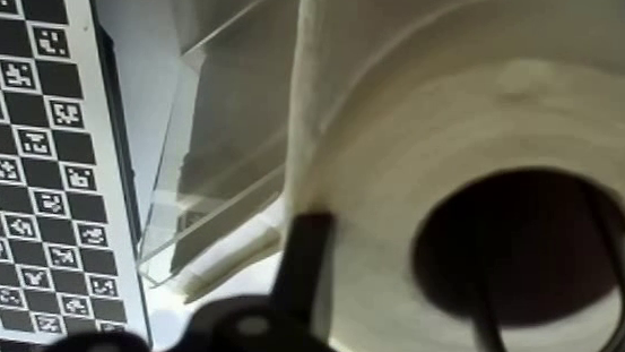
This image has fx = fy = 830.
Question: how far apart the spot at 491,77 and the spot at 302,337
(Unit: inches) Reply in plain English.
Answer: The spot at 491,77 and the spot at 302,337 sit about 2.1 inches from each other.

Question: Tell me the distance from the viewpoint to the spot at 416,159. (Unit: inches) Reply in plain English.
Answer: The spot at 416,159 appears at a camera distance of 5.7 inches.

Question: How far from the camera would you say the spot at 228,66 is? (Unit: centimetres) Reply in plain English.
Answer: The spot at 228,66 lies at roughly 45.6 centimetres from the camera.

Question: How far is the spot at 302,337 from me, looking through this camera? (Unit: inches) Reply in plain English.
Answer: The distance between the lens and the spot at 302,337 is 4.5 inches.

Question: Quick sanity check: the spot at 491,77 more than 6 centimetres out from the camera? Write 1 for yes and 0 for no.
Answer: 1

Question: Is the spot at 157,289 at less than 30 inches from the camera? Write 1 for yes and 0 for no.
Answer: 1

